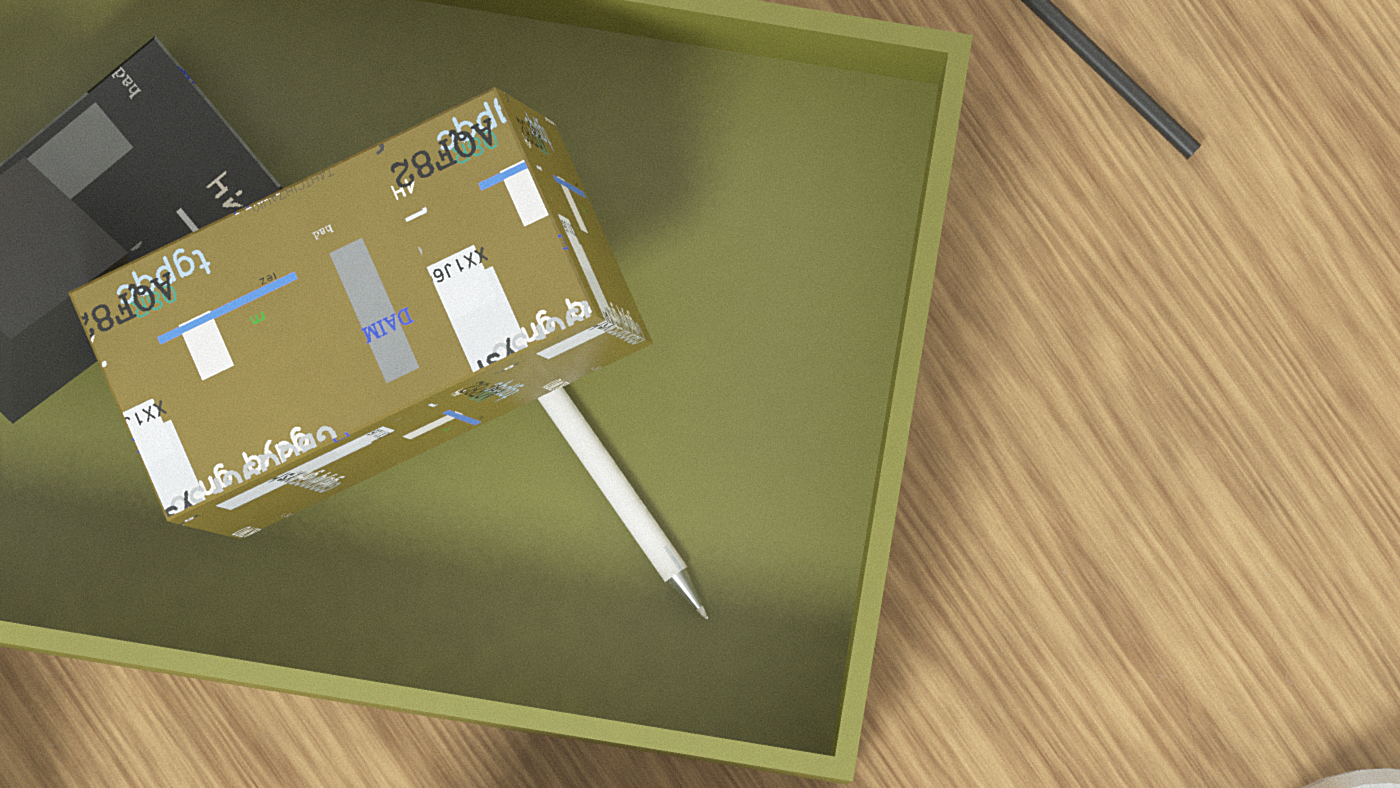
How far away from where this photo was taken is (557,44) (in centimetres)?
181.2

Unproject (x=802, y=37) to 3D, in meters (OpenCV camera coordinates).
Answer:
(0.027, -0.095, 1.757)

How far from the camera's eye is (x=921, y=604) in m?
1.804

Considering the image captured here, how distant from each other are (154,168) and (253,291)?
0.100 m

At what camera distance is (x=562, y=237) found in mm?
1682

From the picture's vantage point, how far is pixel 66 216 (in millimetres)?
1737

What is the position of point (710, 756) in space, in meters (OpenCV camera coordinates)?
(0.003, 0.095, 1.726)

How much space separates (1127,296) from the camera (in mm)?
1810

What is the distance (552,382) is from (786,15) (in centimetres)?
11.5

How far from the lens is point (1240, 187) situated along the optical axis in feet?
5.945

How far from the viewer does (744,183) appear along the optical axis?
1.809 metres

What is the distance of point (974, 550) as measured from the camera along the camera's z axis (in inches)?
71.06

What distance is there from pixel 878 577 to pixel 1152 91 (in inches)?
6.89

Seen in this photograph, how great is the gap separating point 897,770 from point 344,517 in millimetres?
167

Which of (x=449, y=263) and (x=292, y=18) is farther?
(x=292, y=18)
